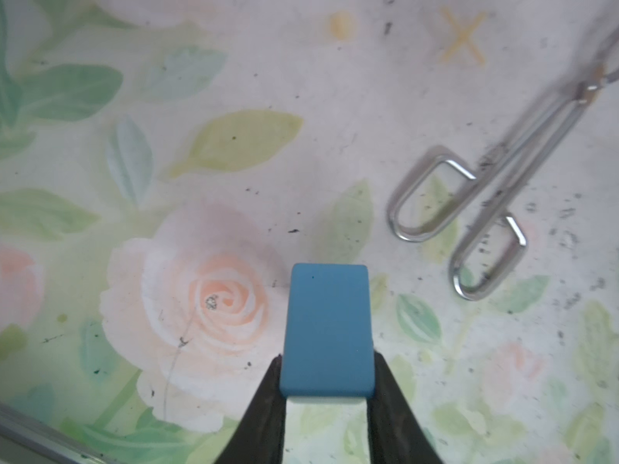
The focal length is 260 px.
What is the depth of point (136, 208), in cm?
12.3
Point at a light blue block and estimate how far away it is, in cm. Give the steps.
Location: (327, 353)
Edge pixels: (286, 330), (371, 330)
Span in the image = 371 - 286 = 85 px
Real span: about 2.7 cm
Depth = focal length * real span / span in the image = 260 * 2.7 / 85 = 8.3 cm
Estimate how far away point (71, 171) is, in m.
0.12
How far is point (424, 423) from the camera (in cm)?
15.8
